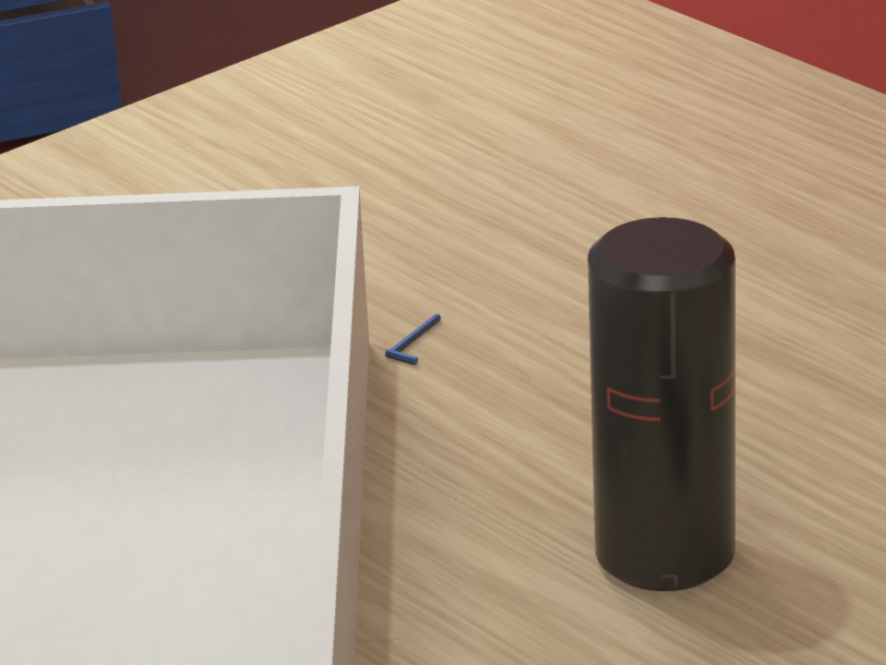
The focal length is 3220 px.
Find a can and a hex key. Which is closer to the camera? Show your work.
Can: pixel (663, 402), depth ≈ 115.8 cm
Hex key: pixel (409, 340), depth ≈ 137.2 cm
Depths: 115.8 < 137.2
Answer: can
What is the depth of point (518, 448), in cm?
129.7
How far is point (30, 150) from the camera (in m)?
1.56
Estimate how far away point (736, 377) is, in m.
1.34
